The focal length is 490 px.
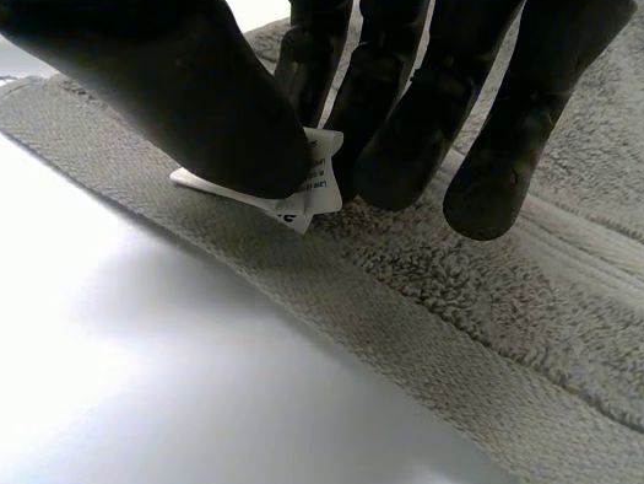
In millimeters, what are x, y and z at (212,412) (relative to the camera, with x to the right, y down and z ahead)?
(-29, 45, 127)

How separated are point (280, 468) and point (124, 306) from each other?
6.6cm

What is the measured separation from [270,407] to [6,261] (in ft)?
0.32

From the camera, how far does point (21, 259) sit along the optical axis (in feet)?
0.50

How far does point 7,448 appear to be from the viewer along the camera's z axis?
0.391 ft

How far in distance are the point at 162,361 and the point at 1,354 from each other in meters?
0.04

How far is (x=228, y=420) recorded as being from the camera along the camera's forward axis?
12.6 centimetres

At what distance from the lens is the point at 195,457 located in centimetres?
12.0

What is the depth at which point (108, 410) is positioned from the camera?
12.6 cm

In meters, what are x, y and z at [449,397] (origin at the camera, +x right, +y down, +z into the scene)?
(0.035, 0.042, 0.130)

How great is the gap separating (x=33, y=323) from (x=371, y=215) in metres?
0.11

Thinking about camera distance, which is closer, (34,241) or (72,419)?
(72,419)

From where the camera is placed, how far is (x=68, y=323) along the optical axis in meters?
0.14

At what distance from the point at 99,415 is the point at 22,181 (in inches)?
3.70

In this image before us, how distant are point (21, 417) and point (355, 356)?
3.48 inches

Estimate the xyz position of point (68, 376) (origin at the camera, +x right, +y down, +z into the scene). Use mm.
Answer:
(-69, 36, 131)

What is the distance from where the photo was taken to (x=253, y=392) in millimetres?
130

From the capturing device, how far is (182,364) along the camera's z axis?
0.441 feet

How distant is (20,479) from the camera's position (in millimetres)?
115

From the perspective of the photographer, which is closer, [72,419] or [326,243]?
[72,419]
